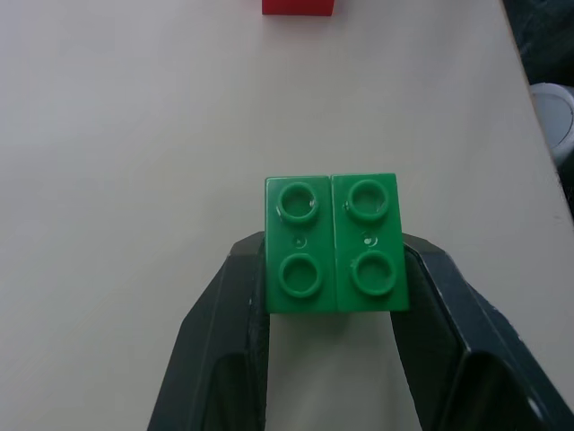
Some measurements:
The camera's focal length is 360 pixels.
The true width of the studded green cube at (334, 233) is 31 millimeters.
